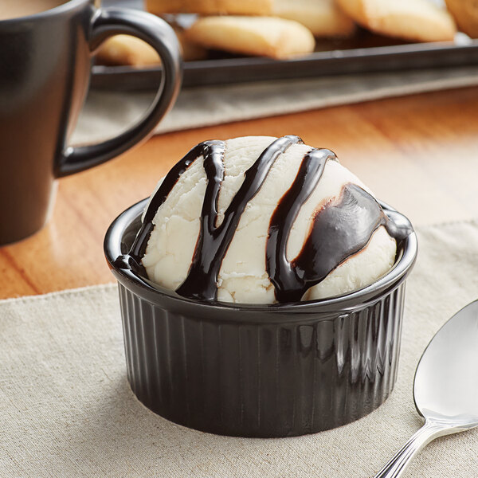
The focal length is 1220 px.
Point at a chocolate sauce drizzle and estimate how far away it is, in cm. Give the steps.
Position in the image: (317, 248)
Edges: (143, 224), (408, 226)
Size in pixels = √((408 − 143)² + (226 − 224)²) = 265 px
Actual size ≈ 7.0 cm
Distance = focal length × actual size ÷ size in pixels = 1220 × 7.0 ÷ 265 = 32.2 cm
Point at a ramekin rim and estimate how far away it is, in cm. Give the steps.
Position in the image: (259, 307)
Edges: (108, 264), (397, 286)
Size in pixels = √((397 − 108)² + (286 − 264)²) = 290 px
Actual size ≈ 7.6 cm
Distance = focal length × actual size ÷ size in pixels = 1220 × 7.6 ÷ 290 = 32.0 cm
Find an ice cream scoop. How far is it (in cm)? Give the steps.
Position in the image: (265, 224)
Edges: (143, 221), (409, 229)
Size in pixels = √((409 − 143)² + (229 − 221)²) = 266 px
Actual size ≈ 7.1 cm
Distance = focal length × actual size ÷ size in pixels = 1220 × 7.1 ÷ 266 = 32.6 cm
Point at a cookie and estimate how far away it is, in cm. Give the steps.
Position in the image: (252, 37)
Edges: (187, 30), (315, 41)
Size in pixels = √((315 − 187)² + (41 − 30)²) = 128 px
Actual size ≈ 5.6 cm
Distance = focal length × actual size ÷ size in pixels = 1220 × 5.6 ÷ 128 = 53.4 cm
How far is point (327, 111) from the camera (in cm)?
56.0
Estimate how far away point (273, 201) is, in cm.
32.5
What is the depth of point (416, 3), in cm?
56.3
